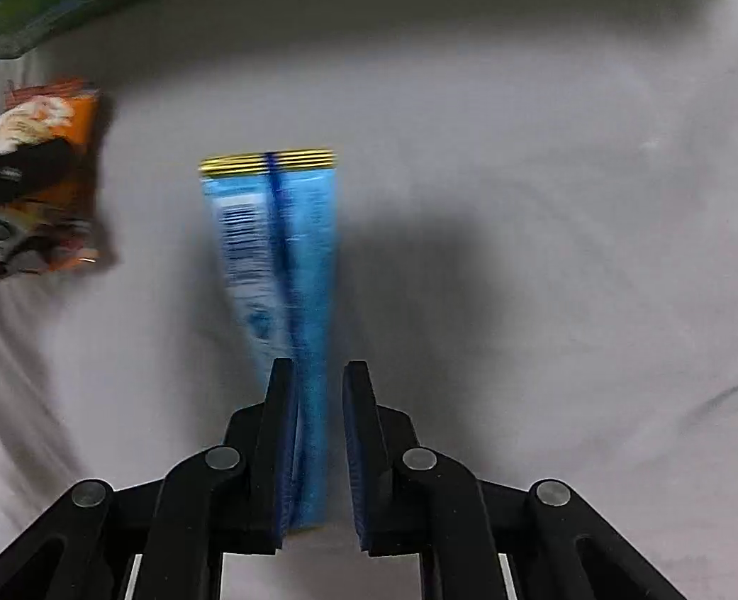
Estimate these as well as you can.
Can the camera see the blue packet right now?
yes
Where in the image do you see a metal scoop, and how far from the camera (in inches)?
metal scoop not found
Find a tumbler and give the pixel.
not in view
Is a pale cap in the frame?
no
